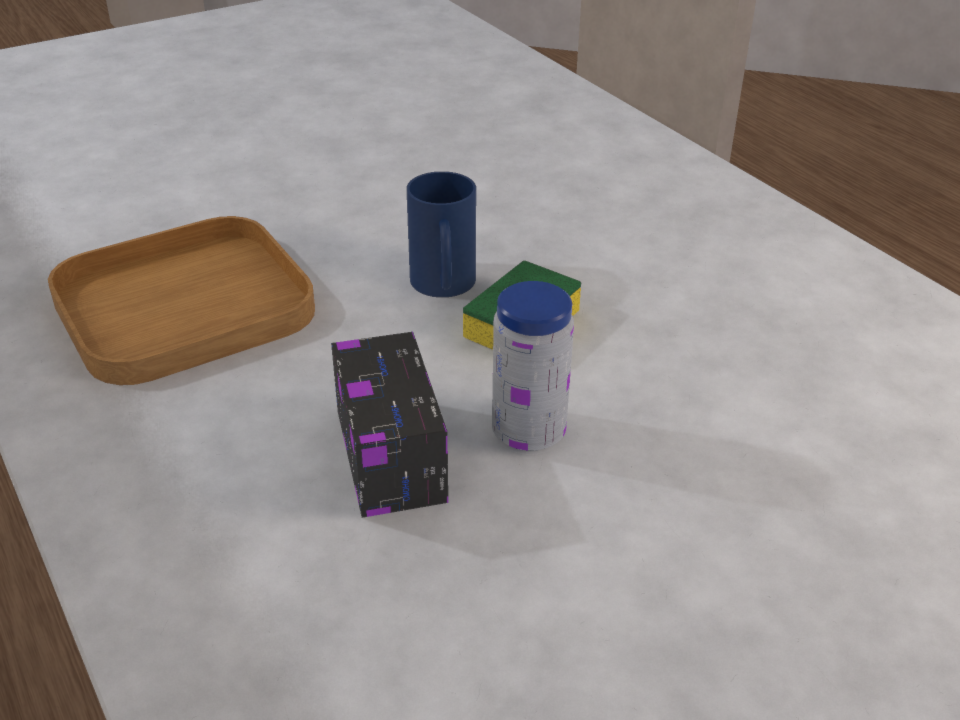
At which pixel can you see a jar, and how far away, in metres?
[531,365], 0.848 metres

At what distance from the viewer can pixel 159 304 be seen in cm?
107.4

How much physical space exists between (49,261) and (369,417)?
512 millimetres

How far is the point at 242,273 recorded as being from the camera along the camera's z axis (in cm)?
112.1

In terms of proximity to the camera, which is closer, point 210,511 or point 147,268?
point 210,511

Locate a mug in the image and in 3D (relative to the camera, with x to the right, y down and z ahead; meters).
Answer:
[442,233], at (-0.036, -0.120, 1.021)

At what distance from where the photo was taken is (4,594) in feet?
5.573

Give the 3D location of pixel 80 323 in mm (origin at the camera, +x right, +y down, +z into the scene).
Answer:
(-390, -36, 1048)

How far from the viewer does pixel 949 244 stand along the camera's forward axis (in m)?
2.565

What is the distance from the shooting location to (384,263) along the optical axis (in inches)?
45.03

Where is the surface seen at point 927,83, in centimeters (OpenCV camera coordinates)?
(136.7, -84.5, 327.7)

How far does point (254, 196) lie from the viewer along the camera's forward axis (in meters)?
1.257

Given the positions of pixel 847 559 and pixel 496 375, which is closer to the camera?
pixel 847 559

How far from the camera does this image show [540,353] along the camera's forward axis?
841mm

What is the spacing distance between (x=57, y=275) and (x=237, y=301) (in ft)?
0.605

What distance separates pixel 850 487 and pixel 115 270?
0.754 metres

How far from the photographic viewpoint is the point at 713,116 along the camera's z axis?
86.82 inches

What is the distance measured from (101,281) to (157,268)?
0.058 meters
